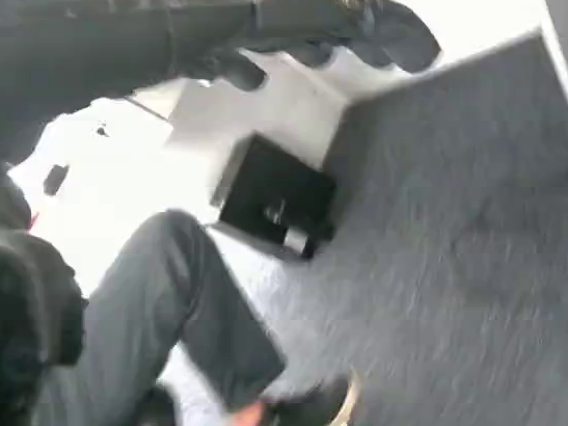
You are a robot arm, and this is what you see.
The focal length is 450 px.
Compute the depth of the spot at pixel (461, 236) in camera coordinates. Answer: It's about 873 millimeters away.
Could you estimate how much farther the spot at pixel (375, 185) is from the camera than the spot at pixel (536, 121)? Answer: Depth difference is 328 millimeters.
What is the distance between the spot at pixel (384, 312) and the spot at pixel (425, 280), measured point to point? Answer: 116 millimeters or so.
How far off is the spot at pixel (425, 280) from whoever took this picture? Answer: The spot at pixel (425, 280) sits about 896 millimeters away.
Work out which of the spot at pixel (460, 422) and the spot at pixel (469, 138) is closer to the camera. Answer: The spot at pixel (460, 422) is closer to the camera.
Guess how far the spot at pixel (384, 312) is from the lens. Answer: I'd say 944 millimeters.
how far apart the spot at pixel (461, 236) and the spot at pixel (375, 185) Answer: It's about 352 millimeters.
